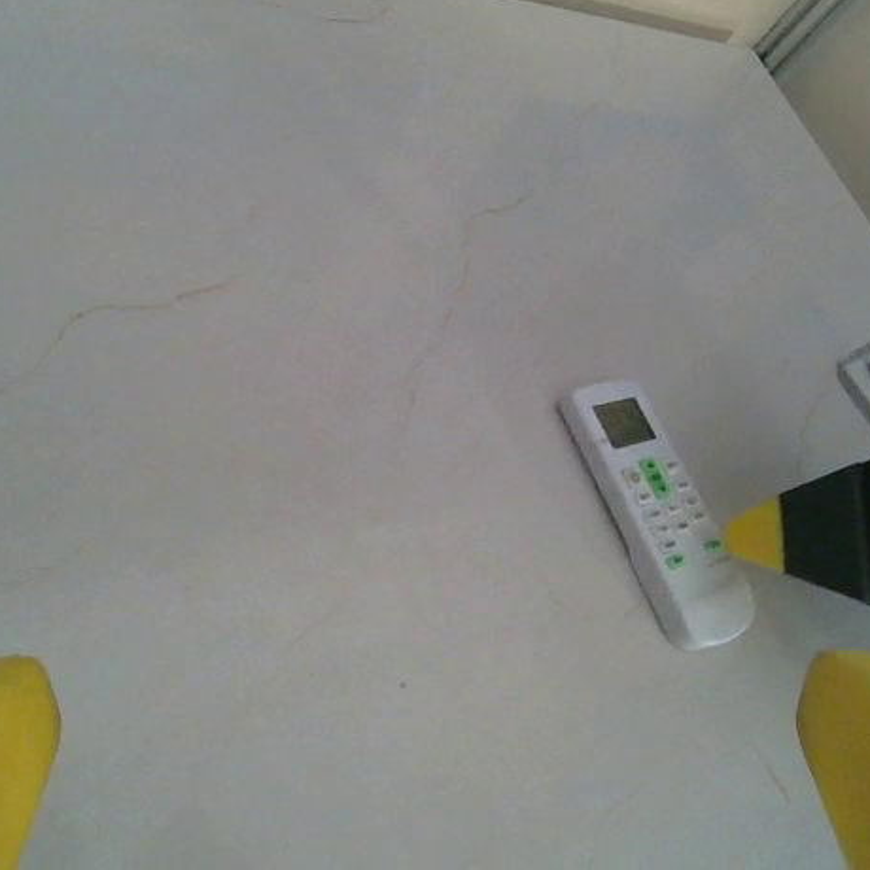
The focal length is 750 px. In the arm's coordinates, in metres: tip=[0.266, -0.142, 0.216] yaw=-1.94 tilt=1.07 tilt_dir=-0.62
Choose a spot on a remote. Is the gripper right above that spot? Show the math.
Remote: pixel (657, 511)
Spot straight below the gripper: (174, 813)
Offset right in the image: about 0.219 m
Offset up in the image: about 0.145 m
Image right, in the arm's axes = (cos(yaw), sin(yaw)) = (cos(-1.94), sin(-1.94)) = (-0.361, -0.933)
Image up, in the arm's axes = (-sin(yaw), cos(yaw)) = (0.933, -0.361)
Move = offset right * image right + offset up * image up = 0.219 * (-0.361, -0.933) + 0.145 * (0.933, -0.361) = (0.056, -0.257) m
Goal = tip + move = (0.266, -0.142) + (0.056, -0.257) = (0.322, -0.399) m
Distance to move = sqrt(0.056^2 + (-0.257)^2) = 0.263 m
Lined up (within 0.02 m)? 0.263 >= 0.02, so no
